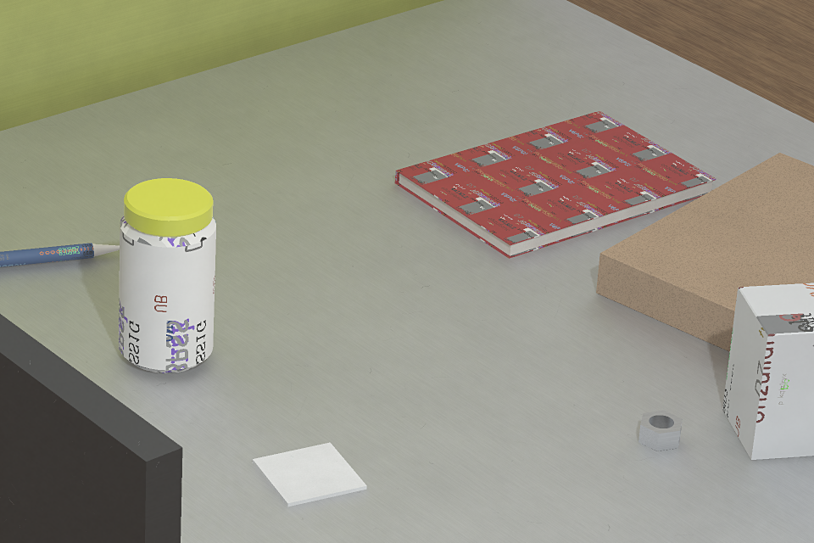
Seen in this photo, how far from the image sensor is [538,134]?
2.238 metres

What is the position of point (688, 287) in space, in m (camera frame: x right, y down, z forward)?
(0.193, 0.011, 1.994)

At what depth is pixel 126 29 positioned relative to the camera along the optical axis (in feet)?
7.536

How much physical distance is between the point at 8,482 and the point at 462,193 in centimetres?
80.6

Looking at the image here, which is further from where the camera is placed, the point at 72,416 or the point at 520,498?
the point at 520,498

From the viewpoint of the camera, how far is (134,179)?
85.06 inches

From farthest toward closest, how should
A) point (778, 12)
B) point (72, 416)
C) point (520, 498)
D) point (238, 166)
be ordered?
point (778, 12), point (238, 166), point (520, 498), point (72, 416)

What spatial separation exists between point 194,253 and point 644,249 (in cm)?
34.4

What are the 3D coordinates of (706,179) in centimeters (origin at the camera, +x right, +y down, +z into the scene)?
(22.5, -6.9, 218.7)

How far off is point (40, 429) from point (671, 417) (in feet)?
2.073

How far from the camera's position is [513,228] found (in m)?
2.101

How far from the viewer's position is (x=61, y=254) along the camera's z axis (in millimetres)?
2039

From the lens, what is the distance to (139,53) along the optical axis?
2.316 m

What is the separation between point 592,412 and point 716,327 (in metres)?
0.131

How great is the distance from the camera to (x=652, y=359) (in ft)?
6.469

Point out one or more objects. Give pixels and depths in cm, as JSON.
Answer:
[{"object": "tile", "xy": [309, 474], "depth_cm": 181.8}, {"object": "jar", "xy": [167, 275], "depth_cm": 187.8}]

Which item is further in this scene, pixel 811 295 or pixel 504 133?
pixel 504 133

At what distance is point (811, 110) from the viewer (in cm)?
404.4
